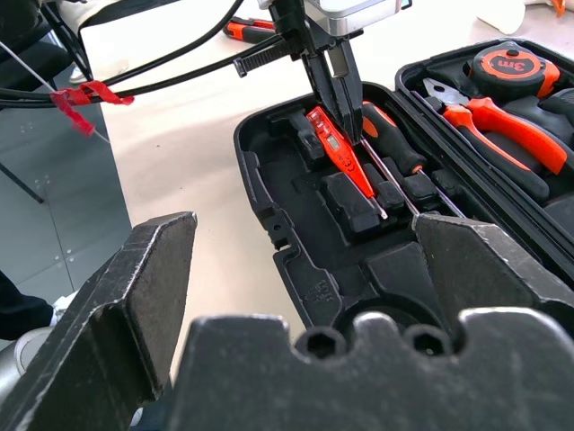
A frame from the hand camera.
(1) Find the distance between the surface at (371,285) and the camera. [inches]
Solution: The depth is 8.0 inches.
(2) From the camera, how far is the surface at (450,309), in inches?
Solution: 3.4 inches, roughly.
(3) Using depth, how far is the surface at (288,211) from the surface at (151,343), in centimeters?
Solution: 18.8 centimeters
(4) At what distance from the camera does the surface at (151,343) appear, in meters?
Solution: The camera is 0.067 meters from the surface at (151,343).
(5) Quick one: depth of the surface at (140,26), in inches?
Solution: That's 18.4 inches.
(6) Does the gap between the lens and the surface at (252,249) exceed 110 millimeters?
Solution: yes
